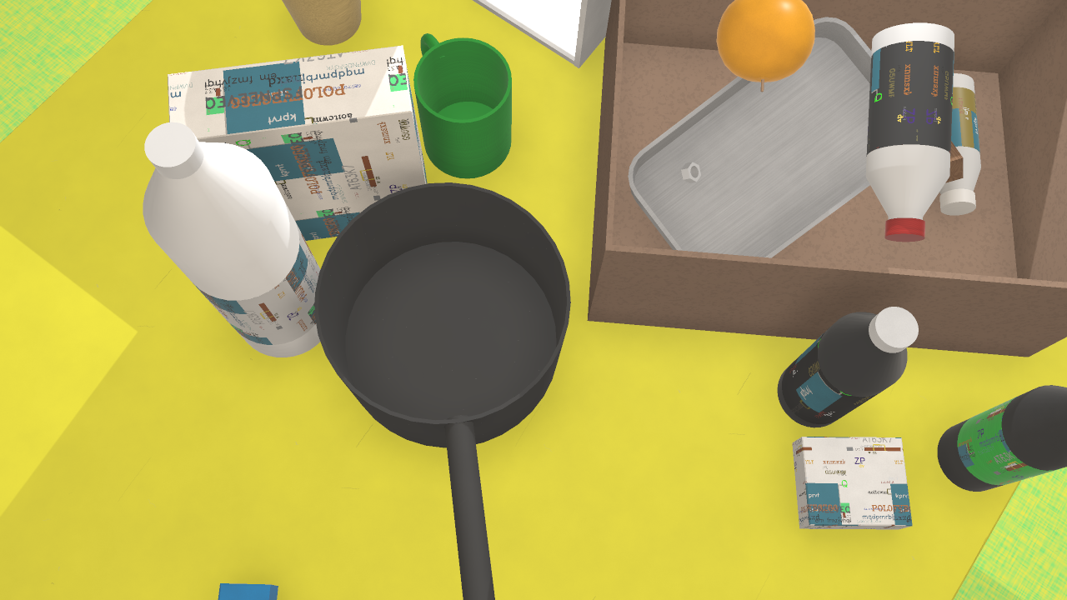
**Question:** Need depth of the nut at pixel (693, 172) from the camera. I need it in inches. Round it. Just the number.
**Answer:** 34

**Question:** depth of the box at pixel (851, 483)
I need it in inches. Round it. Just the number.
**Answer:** 31

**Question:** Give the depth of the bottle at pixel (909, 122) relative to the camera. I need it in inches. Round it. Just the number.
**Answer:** 29

